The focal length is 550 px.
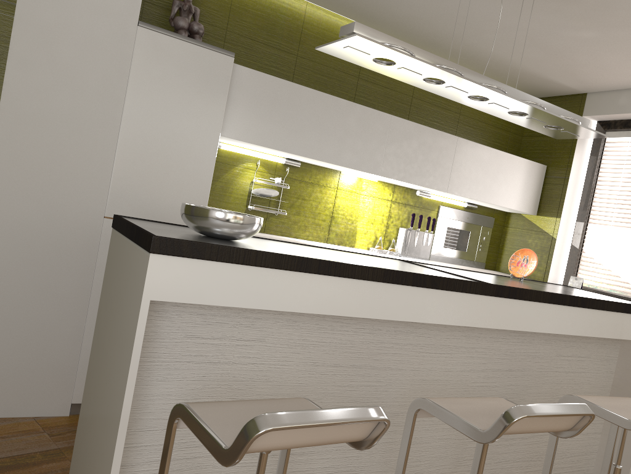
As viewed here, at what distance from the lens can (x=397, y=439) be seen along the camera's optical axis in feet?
8.20

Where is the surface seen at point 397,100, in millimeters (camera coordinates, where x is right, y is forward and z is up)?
(635, 4220, 1049)

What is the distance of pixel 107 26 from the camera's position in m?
2.72

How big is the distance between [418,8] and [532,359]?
2.20 m

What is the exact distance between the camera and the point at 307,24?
3762 mm

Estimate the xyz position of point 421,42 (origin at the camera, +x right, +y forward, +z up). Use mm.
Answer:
(775, 4008, 1426)

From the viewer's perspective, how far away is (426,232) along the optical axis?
434 cm

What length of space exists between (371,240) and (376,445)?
80.5 inches

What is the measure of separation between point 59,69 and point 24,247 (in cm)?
88

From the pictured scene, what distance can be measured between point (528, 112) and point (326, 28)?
1.71m

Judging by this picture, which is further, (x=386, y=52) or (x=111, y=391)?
(x=386, y=52)

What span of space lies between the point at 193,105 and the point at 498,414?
2.16m

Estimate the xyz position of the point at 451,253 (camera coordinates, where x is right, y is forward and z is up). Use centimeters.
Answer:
(117, 469, -14)

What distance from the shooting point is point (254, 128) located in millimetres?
3318

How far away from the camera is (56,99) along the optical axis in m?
2.65

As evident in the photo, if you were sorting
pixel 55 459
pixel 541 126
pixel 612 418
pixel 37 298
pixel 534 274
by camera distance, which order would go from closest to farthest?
pixel 612 418 < pixel 55 459 < pixel 37 298 < pixel 541 126 < pixel 534 274

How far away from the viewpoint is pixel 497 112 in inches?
112

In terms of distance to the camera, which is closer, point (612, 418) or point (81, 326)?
point (612, 418)

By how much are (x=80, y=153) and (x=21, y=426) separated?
1367 millimetres

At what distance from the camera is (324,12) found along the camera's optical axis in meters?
3.81

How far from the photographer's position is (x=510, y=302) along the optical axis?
2453mm

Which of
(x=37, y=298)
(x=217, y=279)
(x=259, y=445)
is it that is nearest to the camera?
(x=259, y=445)

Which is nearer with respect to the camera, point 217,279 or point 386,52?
point 217,279
